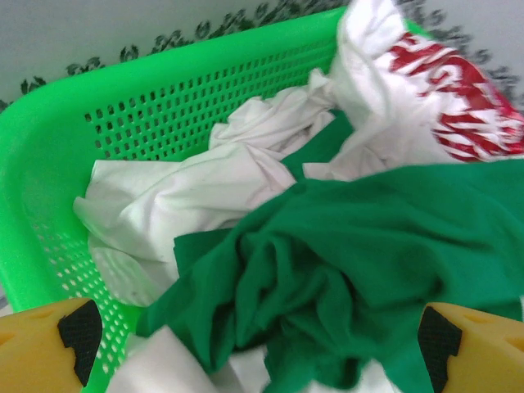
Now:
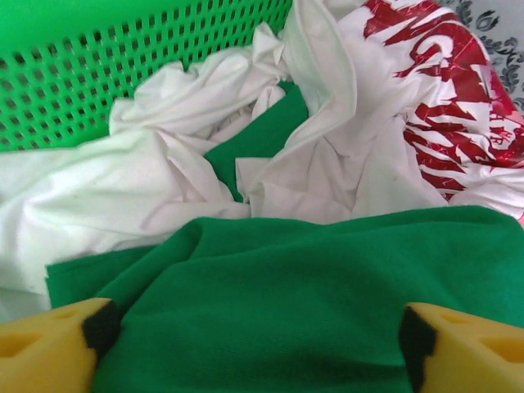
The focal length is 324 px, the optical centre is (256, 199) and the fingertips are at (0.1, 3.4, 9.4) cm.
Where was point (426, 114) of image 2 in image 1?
[448, 121]
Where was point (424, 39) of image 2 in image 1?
[438, 69]
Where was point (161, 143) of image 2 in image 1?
[250, 152]
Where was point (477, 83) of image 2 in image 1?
[484, 96]
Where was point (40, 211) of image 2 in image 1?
[167, 200]
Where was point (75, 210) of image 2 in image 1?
[193, 198]
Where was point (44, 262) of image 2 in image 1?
[171, 237]
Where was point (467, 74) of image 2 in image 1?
[475, 90]
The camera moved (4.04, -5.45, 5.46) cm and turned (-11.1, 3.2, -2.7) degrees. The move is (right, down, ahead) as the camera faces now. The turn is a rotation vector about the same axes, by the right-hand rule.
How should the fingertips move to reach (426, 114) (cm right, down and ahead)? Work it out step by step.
Match in image 1: (448, 121)
Lens distortion: small
Without the rotation = (448, 121) rotated by (11.1, -3.2, 2.7) degrees = (441, 64)
Shift in y = 64 − 114 = -50 px
Pixels from centre = 64 − 199 = -135 px
Depth = (focal length × move down − pixels from centre × move ahead) ÷ shift = (324 × (-5.45) − (-135) × 5.46) ÷ (-50) = (-1765.8 − (-737.1)) ÷ (-50) = -1028.7 ÷ (-50) = 20.6 cm
Right of the camera ≈ 11.0 cm
Down from the camera ≈ -5.5 cm
Offset = (right, down, depth) − fingertips = (11.0, -5.5, 20.6) − (0.1, 3.4, 9.4) = (10.9, -8.9, 11.2) cm
Between the fingers? no
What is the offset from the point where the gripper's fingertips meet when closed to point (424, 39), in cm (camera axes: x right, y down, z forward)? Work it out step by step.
Match in image 1: (438, 69)
Lens distortion: small
Without the rotation = (438, 69) rotated by (11.1, -3.2, 2.7) degrees = (439, 4)
Shift in y = 4 − 39 = -35 px
Pixels from centre = 4 − 199 = -195 px
Depth = (focal length × move down − pixels from centre × move ahead) ÷ shift = (324 × (-5.45) − (-195) × 5.46) ÷ (-35) = (-1765.8 − (-1064.7)) ÷ (-35) = -701.1 ÷ (-35) = 20.0 cm
Right of the camera ≈ 10.5 cm
Down from the camera ≈ -10.0 cm
Offset = (right, down, depth) − fingertips = (10.5, -10.0, 20.0) − (0.1, 3.4, 9.4) = (10.4, -13.4, 10.6) cm
Between the fingers? no
